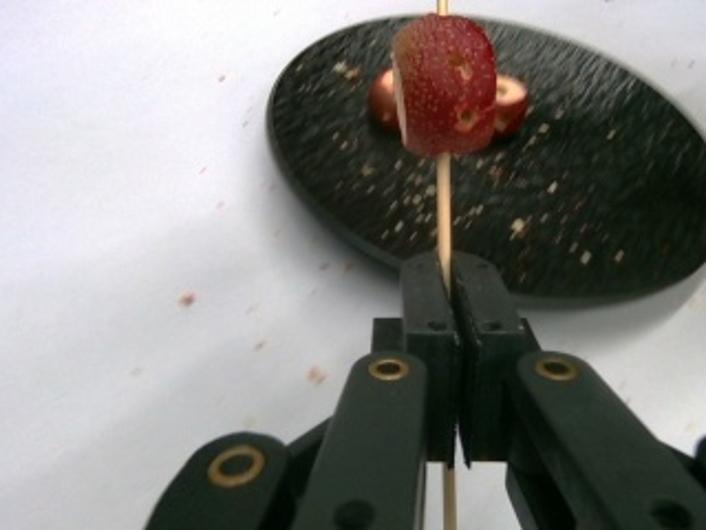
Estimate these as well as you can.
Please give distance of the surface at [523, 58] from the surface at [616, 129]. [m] 0.071 m
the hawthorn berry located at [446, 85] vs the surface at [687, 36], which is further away the surface at [687, 36]
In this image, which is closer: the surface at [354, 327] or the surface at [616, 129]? the surface at [354, 327]
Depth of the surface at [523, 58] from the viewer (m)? 0.270 m
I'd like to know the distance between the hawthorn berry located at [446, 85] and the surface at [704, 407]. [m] 0.152 m
